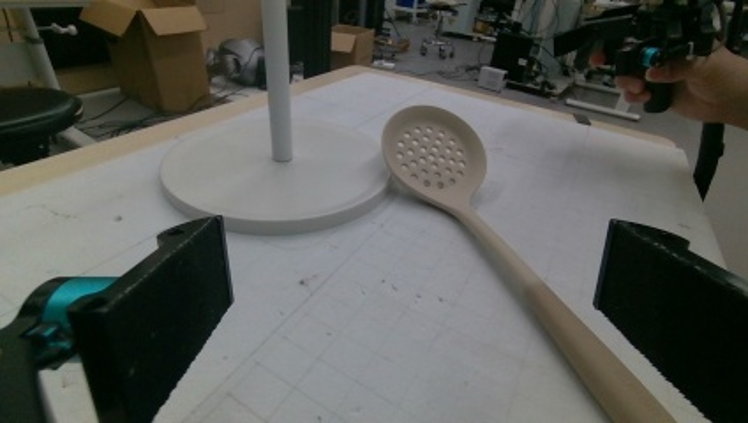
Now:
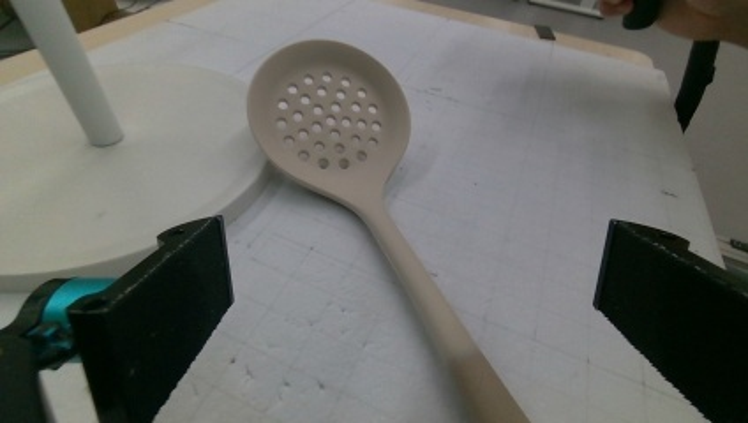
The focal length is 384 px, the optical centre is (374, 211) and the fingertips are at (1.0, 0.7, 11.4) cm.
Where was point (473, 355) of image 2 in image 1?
[540, 284]
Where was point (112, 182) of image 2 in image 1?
[291, 182]
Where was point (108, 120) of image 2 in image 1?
[289, 145]
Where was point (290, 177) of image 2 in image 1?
[406, 189]
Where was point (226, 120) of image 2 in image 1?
[358, 153]
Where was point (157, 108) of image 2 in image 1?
[310, 143]
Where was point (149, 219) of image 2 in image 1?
[311, 205]
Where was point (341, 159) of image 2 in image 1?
[438, 182]
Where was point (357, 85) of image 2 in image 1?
[449, 136]
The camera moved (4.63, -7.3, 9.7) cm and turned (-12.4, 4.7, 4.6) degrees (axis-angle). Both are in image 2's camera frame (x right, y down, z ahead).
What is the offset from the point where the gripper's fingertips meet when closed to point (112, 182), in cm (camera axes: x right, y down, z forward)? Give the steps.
Same point in image 1: (291, 182)
Lens distortion: small
With the camera's turn undone = (291, 182) rotated by (12.4, -4.7, -4.6) degrees = (248, 103)
Parallax in x = 248 − 112 = 136 px
Pixels from centre = 248 − 374 = -126 px
Depth = (focal length × move right − pixels from centre × move ahead) ÷ parallax = (384 × 4.63 − (-126) × 9.7) ÷ 136 = (1777.92 − (-1222.2)) ÷ 136 = 3000.12 ÷ 136 = 22.1 cm
Right of the camera = (x − centre x) × depth ÷ focal length = (112 − 374) × 22.1 ÷ 384 = -15.1 cm
Down from the camera = (y − centre y) × depth ÷ focal length = (182 − 211) × 22.1 ÷ 384 = -1.7 cm
From the fingertips = (right, down, depth) − fingertips = (-15.1, -1.7, 22.1) − (1.0, 0.7, 11.4) = (-16.1, -2.4, 10.7) cm
Between the fingers? no
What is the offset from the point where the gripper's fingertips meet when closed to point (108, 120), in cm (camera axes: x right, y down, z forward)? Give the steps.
Same point in image 1: (289, 145)
Lens distortion: small
With the camera's turn undone = (289, 145) rotated by (12.4, -4.7, -4.6) degrees = (240, 61)
Parallax in x = 240 − 108 = 132 px
Pixels from centre = 240 − 374 = -134 px
Depth = (focal length × move right − pixels from centre × move ahead) ÷ parallax = (384 × 4.63 − (-134) × 9.7) ÷ 132 = (1777.92 − (-1299.8)) ÷ 132 = 3077.72 ÷ 132 = 23.3 cm
Right of the camera ≈ -16.3 cm
Down from the camera ≈ -5.6 cm
From the fingertips = (right, down, depth) − fingertips = (-16.3, -5.6, 23.3) − (1.0, 0.7, 11.4) = (-17.3, -6.3, 11.9) cm
Between the fingers? no
